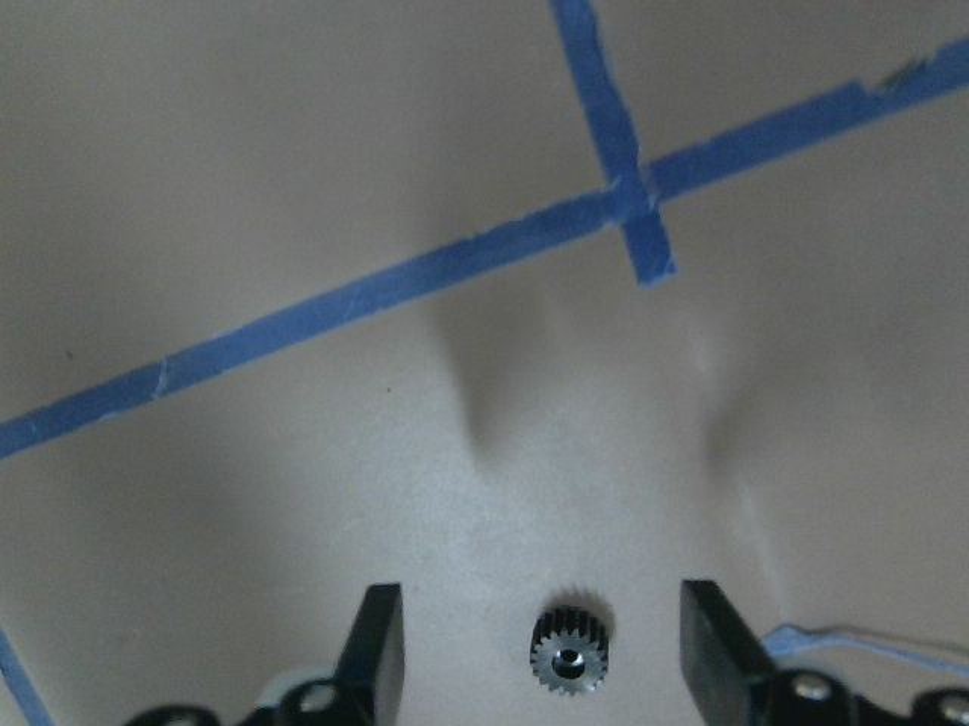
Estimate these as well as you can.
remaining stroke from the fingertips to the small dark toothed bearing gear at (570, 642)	0.030 metres
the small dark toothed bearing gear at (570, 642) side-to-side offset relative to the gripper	0.011 metres to the right
